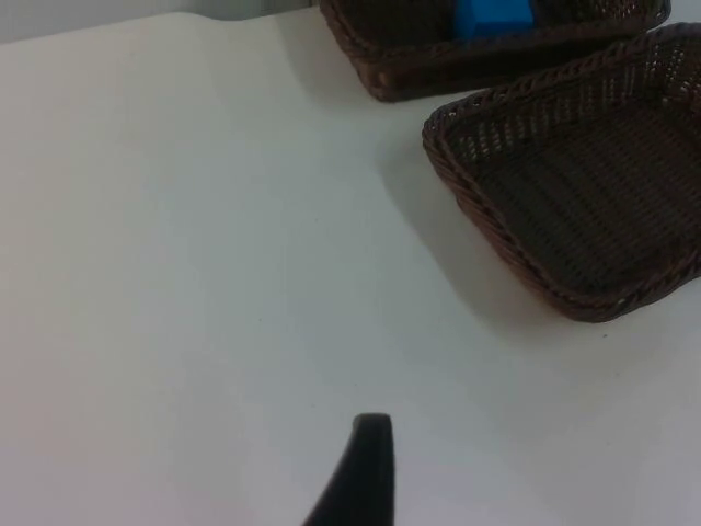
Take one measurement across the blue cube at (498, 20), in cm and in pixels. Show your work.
Physical size: about 6.5 cm
Edge pixels: (455, 20), (532, 20)
Size in the image = 532 - 455 = 77 px
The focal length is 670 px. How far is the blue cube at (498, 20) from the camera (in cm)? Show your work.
Depth = focal length * physical size / size in the image = 670 * 6.5 / 77 = 56.6 cm
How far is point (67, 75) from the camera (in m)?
0.566
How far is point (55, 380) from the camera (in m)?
0.421
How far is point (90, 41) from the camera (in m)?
0.590
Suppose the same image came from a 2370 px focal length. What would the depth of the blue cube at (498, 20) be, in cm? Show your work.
Depth = focal length * physical size / size in the image = 2370 * 6.5 / 77 = 200.1 cm
